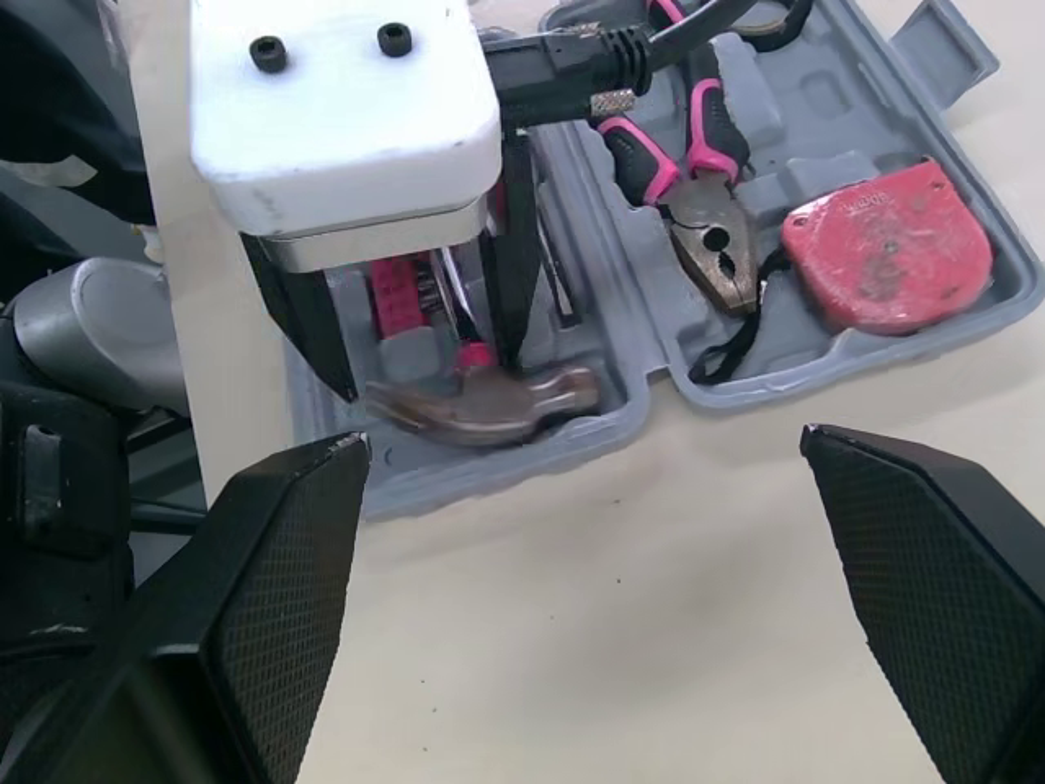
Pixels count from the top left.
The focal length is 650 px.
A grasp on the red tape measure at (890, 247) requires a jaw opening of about 0.059m.
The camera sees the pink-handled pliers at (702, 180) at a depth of 0.235m.
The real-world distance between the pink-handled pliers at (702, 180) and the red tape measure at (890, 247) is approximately 0.067m.
